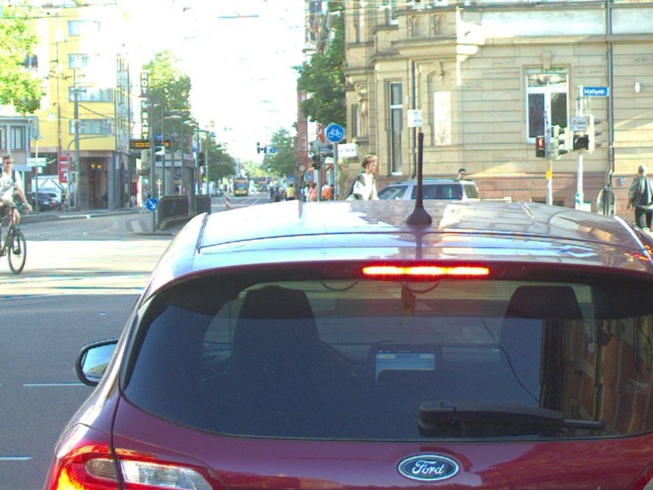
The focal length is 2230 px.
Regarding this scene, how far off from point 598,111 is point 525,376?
5877cm

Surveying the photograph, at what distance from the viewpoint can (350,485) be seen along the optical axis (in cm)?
416

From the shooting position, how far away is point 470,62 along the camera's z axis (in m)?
62.7

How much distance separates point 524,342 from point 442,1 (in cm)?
5960

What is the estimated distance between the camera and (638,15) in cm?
6195

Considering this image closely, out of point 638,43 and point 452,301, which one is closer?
point 452,301

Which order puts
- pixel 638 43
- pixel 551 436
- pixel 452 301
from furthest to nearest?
pixel 638 43
pixel 452 301
pixel 551 436

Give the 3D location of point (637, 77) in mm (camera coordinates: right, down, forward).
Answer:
(8696, -4654, 62070)

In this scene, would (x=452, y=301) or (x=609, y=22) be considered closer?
(x=452, y=301)

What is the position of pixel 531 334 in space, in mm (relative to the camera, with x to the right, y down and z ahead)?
(393, 171, 4273)

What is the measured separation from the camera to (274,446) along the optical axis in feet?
13.9

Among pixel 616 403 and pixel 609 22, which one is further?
pixel 609 22

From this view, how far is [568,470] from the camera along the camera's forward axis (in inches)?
165

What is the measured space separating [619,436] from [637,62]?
58660 millimetres

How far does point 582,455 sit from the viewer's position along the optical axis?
4.25 m

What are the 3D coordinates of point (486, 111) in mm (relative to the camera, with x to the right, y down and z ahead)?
(4521, -3749, 62652)

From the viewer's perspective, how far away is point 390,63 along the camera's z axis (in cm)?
7740

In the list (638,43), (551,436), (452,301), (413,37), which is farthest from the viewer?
(413,37)

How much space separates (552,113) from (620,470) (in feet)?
212

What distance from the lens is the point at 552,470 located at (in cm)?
416

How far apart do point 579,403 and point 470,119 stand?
58.8 m

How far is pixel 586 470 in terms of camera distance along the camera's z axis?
417 cm

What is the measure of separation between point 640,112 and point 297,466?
58674 mm
